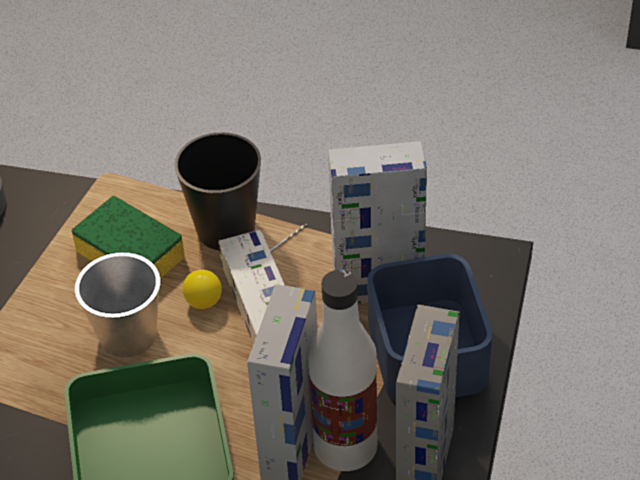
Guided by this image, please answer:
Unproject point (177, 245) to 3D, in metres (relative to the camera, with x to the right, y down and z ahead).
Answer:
(-0.149, 0.006, 1.540)

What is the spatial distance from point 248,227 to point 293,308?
0.291 meters

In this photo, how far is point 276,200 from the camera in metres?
2.565

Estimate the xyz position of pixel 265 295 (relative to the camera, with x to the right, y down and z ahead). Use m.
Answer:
(-0.054, 0.055, 1.473)

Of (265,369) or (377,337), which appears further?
(377,337)

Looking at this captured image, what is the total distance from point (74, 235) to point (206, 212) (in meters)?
0.149

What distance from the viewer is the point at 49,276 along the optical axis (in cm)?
155.2

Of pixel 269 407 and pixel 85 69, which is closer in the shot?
pixel 269 407

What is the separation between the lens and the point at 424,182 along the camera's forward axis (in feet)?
4.564

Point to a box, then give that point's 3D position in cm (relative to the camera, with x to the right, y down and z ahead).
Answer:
(426, 395), at (8.9, 12.9, 122.6)

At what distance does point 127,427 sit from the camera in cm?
141.2

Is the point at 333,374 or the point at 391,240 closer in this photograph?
the point at 333,374

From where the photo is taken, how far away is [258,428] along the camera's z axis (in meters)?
1.308

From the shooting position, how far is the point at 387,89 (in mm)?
2753

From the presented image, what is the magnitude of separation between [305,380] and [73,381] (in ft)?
0.792

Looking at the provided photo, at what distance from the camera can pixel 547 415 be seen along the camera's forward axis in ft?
7.328

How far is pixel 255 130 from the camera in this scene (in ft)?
8.822

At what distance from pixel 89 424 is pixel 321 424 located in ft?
0.780
